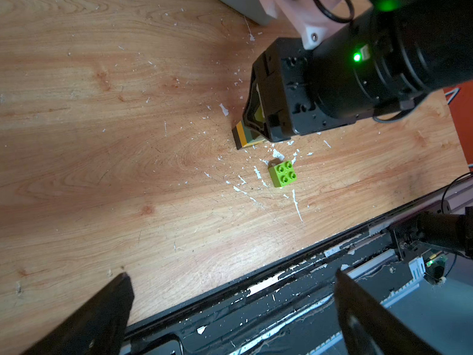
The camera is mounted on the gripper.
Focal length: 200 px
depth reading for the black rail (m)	0.30
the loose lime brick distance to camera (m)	0.31
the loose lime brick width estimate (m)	0.04
